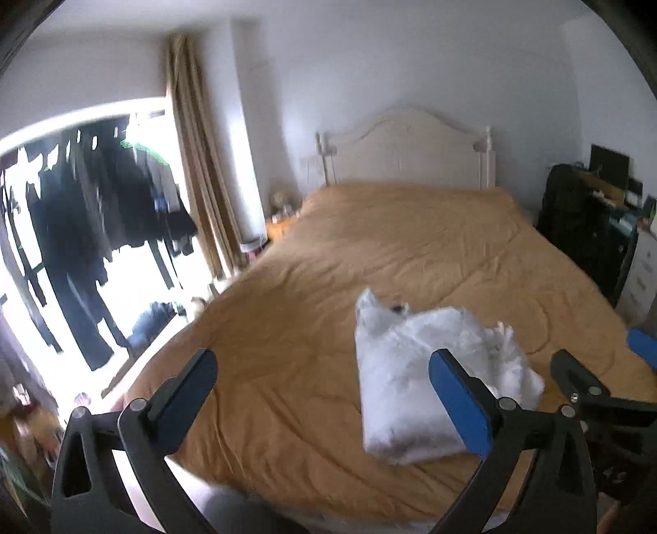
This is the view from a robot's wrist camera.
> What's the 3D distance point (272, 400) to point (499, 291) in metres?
0.83
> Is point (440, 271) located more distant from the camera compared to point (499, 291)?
Yes.
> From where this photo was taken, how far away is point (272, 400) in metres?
0.55
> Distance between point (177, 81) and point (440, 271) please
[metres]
2.54
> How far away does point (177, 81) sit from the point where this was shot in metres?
1.48
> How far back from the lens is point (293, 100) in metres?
1.87
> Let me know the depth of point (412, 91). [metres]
1.60
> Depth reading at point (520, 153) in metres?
1.56
